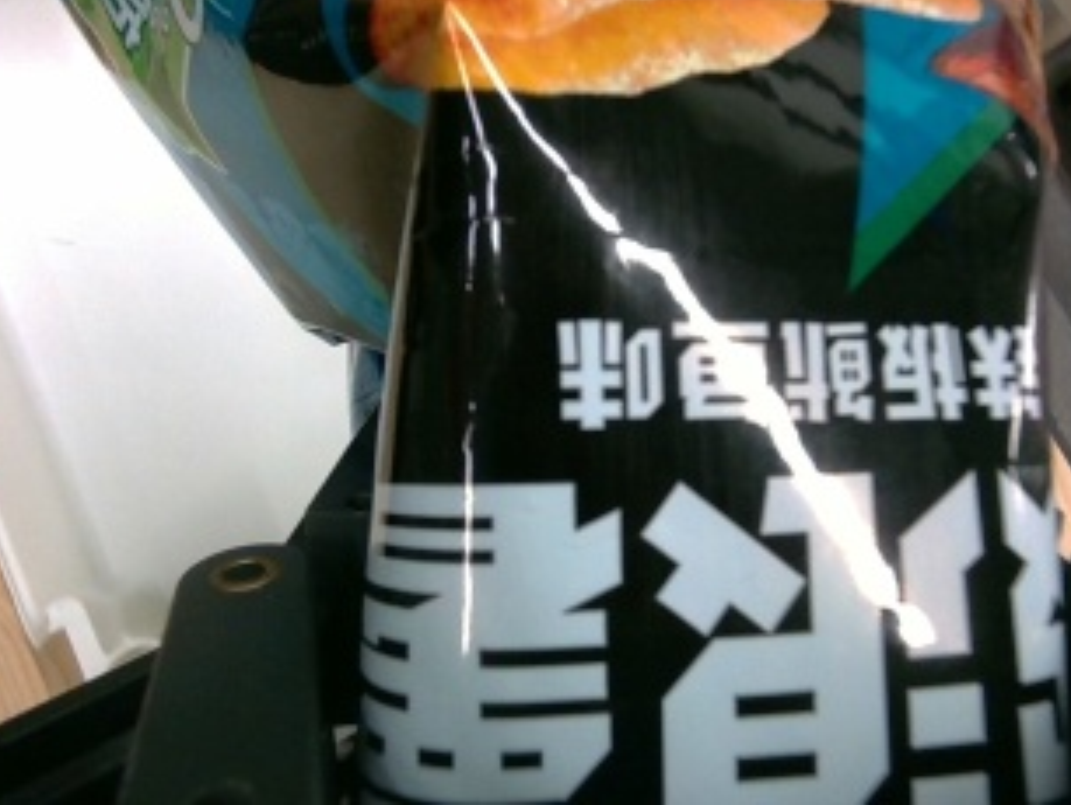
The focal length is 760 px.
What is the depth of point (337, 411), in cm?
29.3
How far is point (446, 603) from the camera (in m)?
0.058
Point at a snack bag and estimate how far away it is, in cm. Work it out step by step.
Position in the image: (715, 568)
Opposite edges: (389, 392), (1033, 372)
Size in the image = sqrt((1033 - 389)^2 + (392 - 372)^2) = 644 px
Real size: about 5.3 cm
Distance = focal length * real size / size in the image = 760 * 5.3 / 644 = 6.3 cm
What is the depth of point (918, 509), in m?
0.060
